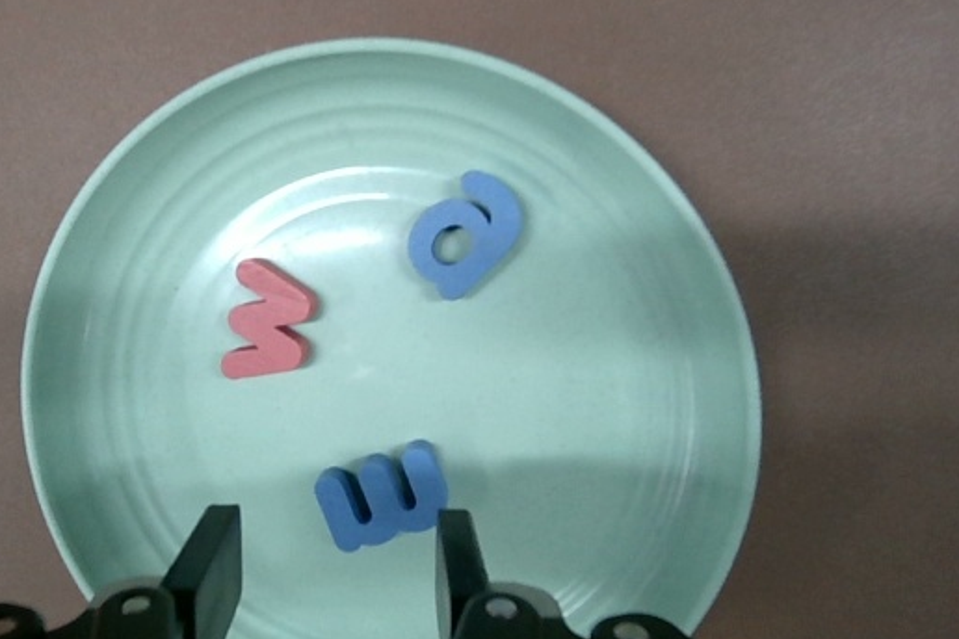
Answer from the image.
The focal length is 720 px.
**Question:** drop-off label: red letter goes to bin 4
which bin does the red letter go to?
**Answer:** The red letter goes to bin 4.

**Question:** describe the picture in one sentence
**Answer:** A pale green plate on a brown surface holds two blue letter shapes and one red one, with dark gripper fingers at the bottom edge.

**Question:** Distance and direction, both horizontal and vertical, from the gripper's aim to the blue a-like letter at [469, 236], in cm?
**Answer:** Slide 3.5 centimetres to the right and 7.5 centimetres up.

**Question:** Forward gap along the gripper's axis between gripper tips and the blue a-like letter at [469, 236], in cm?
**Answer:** The blue a-like letter at [469, 236]: 4.3 centimetres.

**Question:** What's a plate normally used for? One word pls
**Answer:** Eating

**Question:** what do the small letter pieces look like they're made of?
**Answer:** They look like they're made of foam.

